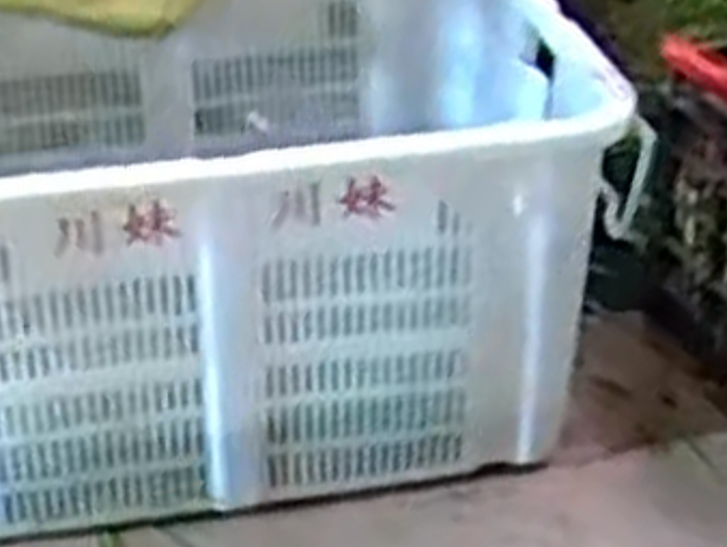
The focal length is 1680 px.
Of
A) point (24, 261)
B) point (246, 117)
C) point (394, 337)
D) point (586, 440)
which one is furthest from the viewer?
point (246, 117)

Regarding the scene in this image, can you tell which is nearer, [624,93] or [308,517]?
[624,93]

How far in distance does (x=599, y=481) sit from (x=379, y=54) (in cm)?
46.9

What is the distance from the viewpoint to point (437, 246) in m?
1.380

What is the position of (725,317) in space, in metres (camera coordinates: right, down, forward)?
(0.350, 0.042, 1.636)

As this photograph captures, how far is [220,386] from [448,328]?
20.2cm

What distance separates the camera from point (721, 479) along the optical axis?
5.378ft

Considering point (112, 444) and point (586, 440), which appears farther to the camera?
point (586, 440)

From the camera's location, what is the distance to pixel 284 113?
1.753 metres

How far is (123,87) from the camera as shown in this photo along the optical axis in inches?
67.93

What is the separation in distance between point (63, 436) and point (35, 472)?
4.5 centimetres

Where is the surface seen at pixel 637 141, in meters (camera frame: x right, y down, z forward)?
(0.222, -0.107, 1.364)

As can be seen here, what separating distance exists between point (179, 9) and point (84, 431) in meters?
0.461

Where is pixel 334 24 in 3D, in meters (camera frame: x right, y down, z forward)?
(-0.029, -0.247, 1.662)

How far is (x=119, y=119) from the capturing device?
175.4cm

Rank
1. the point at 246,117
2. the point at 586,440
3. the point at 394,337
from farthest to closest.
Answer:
the point at 246,117 > the point at 586,440 > the point at 394,337

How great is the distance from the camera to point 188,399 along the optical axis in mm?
1423

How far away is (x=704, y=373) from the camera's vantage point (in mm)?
1695

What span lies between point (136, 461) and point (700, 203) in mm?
618

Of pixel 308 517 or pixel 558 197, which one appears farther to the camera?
pixel 308 517

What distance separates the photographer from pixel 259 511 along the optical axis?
1.505 meters

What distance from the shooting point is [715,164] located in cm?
161.9

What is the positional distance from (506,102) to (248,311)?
1.425 feet
